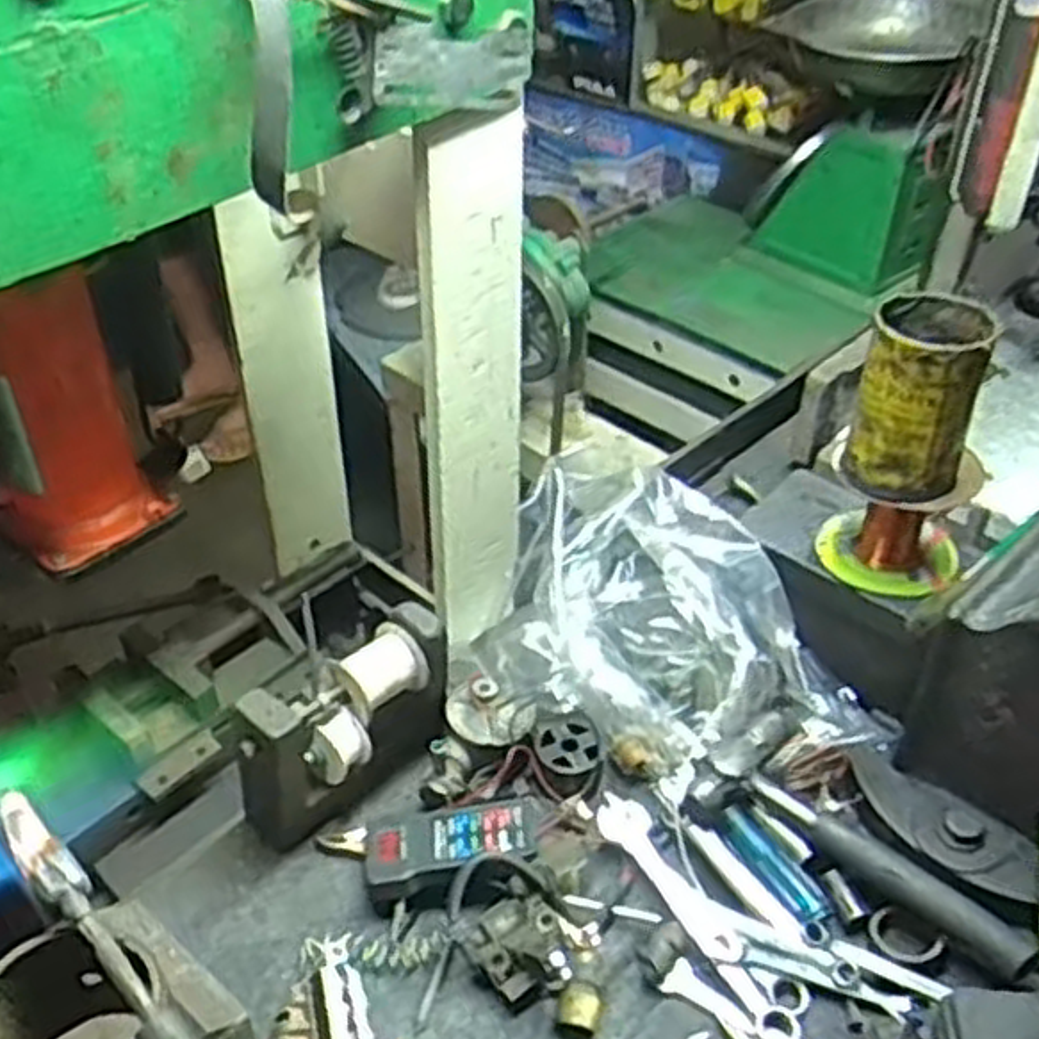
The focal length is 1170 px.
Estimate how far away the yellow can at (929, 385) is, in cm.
77.5
